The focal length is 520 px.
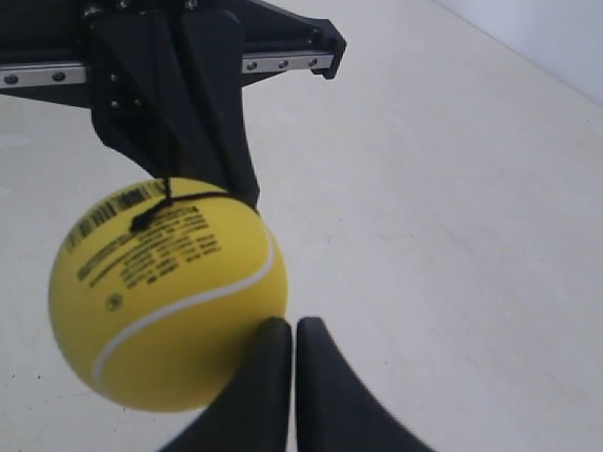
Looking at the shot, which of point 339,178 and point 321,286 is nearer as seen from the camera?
point 321,286

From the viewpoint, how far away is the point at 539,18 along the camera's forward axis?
65.0cm

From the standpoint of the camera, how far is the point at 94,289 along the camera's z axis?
0.107m

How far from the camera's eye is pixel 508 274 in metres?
0.374

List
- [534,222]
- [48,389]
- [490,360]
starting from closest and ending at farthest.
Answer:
[48,389], [490,360], [534,222]

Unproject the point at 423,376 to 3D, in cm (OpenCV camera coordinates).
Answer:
(7.1, 8.8, 30.4)

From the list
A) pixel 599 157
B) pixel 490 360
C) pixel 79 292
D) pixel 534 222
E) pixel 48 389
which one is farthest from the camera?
pixel 599 157

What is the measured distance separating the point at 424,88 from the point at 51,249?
442 millimetres

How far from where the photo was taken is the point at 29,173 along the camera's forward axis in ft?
1.410

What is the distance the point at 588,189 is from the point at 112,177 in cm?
41.5

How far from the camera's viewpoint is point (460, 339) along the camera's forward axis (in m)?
0.328

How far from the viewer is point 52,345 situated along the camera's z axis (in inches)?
12.02

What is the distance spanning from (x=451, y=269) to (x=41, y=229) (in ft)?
0.978

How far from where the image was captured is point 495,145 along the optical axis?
0.516m

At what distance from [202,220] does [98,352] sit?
34 millimetres

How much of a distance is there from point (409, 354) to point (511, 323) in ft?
0.252

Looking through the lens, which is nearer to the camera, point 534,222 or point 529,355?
point 529,355

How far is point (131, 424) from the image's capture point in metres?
0.271

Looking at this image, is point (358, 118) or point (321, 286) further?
point (358, 118)

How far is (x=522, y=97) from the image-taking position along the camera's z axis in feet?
1.991

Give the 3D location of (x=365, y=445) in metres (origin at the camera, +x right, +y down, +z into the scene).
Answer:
(0.008, 0.029, 0.069)

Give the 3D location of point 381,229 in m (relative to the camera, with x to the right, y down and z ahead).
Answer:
(0.062, 0.003, 0.405)

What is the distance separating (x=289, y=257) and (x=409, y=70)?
380 mm
